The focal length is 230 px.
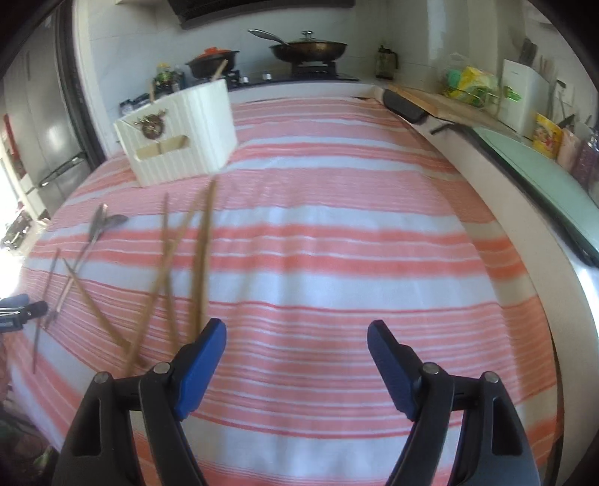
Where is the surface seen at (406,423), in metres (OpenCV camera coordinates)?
(0.063, 0.093, 0.094)

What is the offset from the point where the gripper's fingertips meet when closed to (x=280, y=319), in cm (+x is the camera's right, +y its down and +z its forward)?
(-1.1, 0.4, 1.8)

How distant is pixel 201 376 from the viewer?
0.08 metres

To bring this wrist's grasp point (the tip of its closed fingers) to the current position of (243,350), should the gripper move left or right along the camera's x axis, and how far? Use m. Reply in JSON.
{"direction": "left", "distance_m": 0.034}

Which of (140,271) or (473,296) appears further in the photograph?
(140,271)

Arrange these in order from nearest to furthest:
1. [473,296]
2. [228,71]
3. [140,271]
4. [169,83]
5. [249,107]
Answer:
[473,296] < [140,271] < [249,107] < [228,71] < [169,83]

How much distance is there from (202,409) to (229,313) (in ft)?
0.23

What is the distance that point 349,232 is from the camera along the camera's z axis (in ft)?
0.64

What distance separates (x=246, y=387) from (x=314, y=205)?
17.0cm

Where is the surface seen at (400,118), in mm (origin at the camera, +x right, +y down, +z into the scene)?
(246, -331, 428)

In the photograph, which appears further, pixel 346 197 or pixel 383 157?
pixel 383 157

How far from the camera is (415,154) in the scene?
0.29 m

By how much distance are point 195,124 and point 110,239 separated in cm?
18.4

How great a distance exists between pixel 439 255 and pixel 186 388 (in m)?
0.20

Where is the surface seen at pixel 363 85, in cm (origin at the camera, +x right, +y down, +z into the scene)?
(21.4, -54.9, 55.2)

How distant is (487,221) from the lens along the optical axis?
7.44 inches

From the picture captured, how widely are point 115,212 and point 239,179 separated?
207 mm

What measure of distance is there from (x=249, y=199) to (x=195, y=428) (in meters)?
0.22

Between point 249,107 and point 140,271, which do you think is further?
point 249,107

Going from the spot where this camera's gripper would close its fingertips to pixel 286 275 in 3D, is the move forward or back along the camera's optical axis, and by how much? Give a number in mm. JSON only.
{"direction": "forward", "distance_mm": 41}

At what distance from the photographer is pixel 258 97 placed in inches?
23.74

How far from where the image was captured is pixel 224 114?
28.5 cm

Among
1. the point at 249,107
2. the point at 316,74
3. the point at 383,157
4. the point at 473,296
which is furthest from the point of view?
the point at 316,74

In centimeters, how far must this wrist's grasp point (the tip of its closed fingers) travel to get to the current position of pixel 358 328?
4.1

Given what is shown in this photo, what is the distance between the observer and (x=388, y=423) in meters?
0.10

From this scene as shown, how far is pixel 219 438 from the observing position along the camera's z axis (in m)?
0.10

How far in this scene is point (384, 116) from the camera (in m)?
0.44
